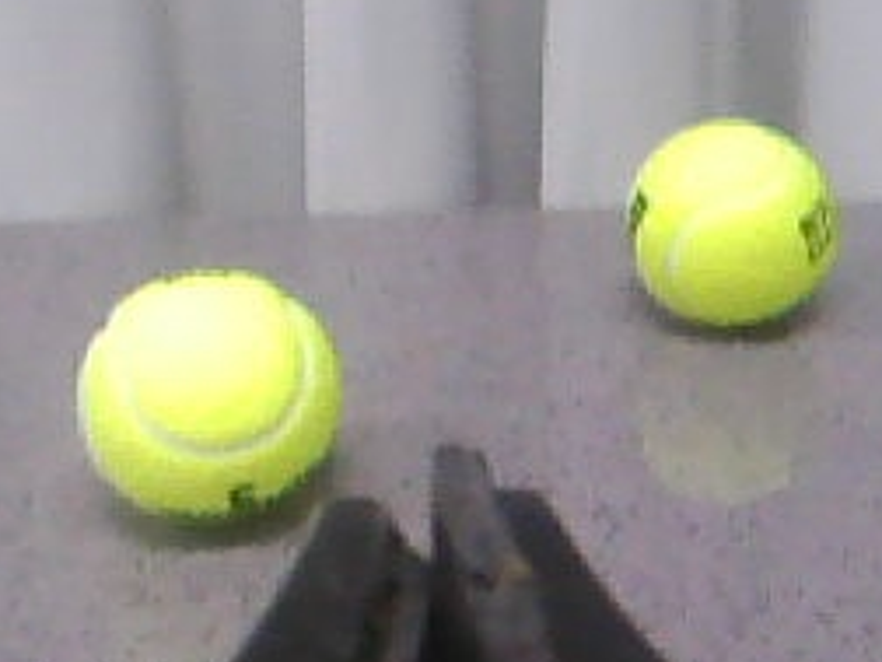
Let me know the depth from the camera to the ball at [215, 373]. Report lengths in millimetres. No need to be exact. 427 mm
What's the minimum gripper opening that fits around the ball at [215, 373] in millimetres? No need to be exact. 67 mm
